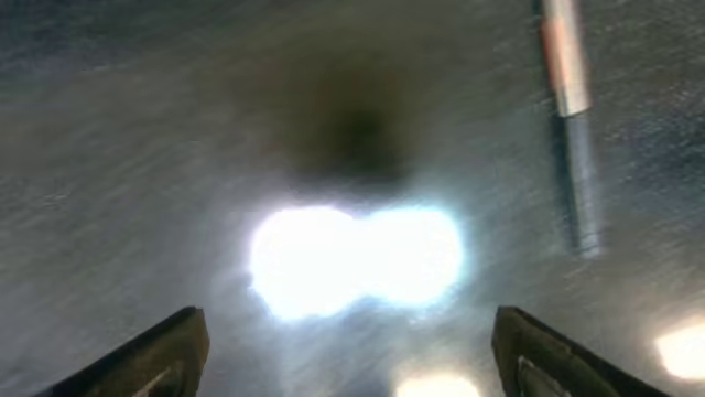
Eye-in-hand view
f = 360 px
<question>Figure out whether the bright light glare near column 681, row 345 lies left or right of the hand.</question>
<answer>right</answer>
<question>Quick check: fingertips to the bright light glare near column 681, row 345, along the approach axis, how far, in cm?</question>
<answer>8.1 cm</answer>
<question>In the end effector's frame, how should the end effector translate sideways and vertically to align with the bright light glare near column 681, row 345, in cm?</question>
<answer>right 19.9 cm and down 10.6 cm</answer>
